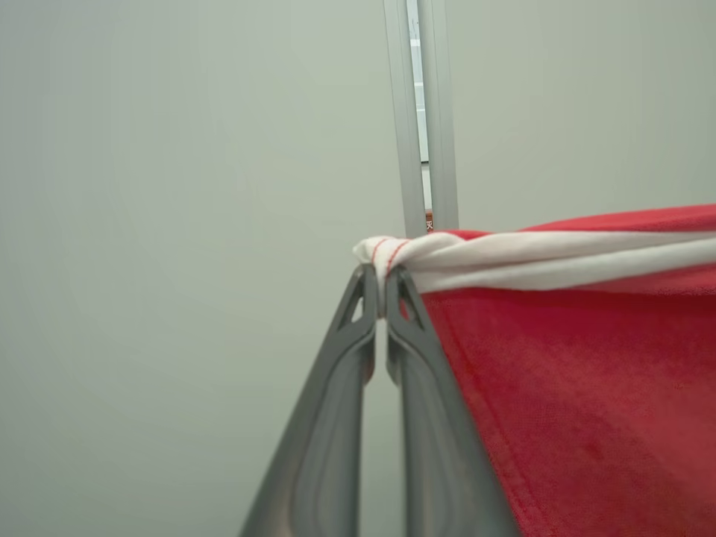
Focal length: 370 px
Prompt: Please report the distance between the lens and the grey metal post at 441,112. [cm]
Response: 48.6

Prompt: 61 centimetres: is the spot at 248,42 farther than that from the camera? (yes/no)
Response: no

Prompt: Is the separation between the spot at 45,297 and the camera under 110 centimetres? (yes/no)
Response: yes

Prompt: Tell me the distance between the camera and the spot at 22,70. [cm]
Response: 46.3

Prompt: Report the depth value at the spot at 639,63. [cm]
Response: 47.7

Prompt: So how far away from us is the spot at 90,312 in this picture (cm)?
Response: 52.3

